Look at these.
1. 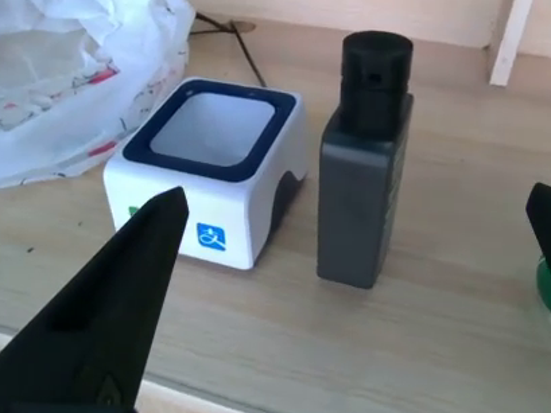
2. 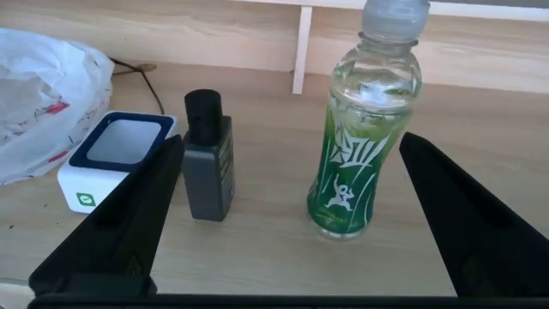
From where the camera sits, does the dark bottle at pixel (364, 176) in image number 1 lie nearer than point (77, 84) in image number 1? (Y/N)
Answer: Y
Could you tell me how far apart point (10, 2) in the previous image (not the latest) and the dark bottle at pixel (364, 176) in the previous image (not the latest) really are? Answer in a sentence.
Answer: I get 49.2 cm.
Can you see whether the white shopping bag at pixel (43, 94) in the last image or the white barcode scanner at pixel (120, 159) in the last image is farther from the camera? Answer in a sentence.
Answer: The white shopping bag is deeper.
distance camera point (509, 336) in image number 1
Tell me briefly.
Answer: 23.5 cm or so.
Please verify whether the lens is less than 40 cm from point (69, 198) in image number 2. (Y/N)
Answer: Y
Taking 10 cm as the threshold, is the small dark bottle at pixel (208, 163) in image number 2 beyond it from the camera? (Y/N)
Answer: Y
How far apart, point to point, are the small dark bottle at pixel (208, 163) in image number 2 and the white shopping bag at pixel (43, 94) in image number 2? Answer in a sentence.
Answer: The distance is about 43.8 cm.
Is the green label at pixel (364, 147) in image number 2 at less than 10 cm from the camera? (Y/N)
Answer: N
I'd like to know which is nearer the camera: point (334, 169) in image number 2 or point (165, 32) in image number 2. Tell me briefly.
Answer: Going with point (334, 169) in image number 2.
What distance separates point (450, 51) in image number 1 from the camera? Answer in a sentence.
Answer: That's 52.6 cm.
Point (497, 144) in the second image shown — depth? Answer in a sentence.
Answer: That's 46.2 cm.
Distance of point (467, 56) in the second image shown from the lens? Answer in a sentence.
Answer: The camera is 57.1 cm from point (467, 56) in the second image shown.
